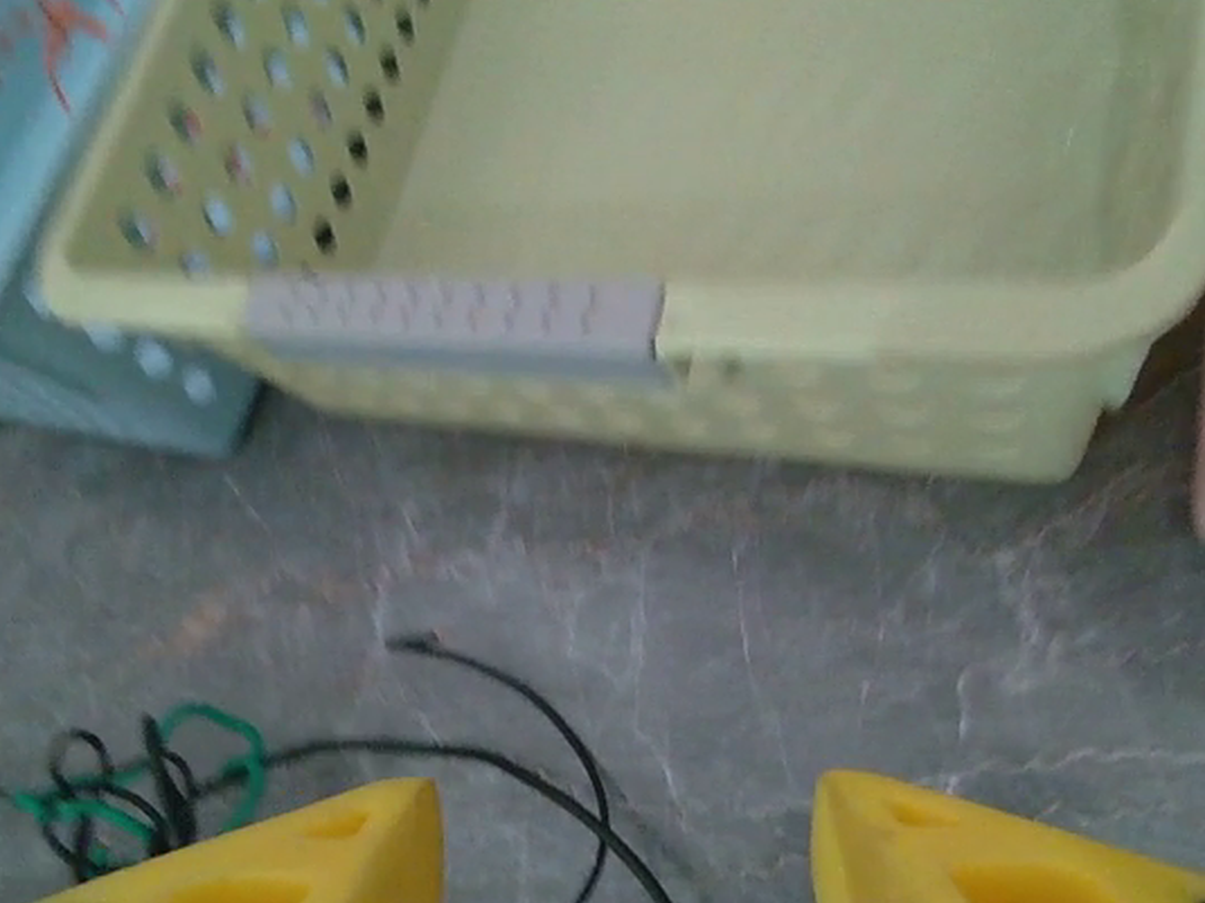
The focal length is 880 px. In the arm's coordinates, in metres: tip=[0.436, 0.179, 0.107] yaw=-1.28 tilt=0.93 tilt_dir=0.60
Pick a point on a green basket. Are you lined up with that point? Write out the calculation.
Green basket: pixel (904, 343)
Where the gripper would land, going straight down: (794, 836)
Gap right in the image ~ 0.034 m
Gap up in the image ~ 0.052 m
Image right, in the arm's axes = (cos(yaw), sin(yaw)) = (cos(-1.28), sin(-1.28)) = (0.287, -0.958)
Image up, in the arm's axes = (-sin(yaw), cos(yaw)) = (0.958, 0.287)
Move = gap right * image right + gap up * image up = 0.034 * (0.287, -0.958) + 0.052 * (0.958, 0.287) = (0.060, -0.018) m
New position = tip + move = (0.436, 0.179) + (0.060, -0.018) = (0.496, 0.161) m
Distance to move = sqrt(0.060**2 + (-0.018)**2) = 0.063 m
Lined up (within 0.02 m)? 0.063 >= 0.02, so no
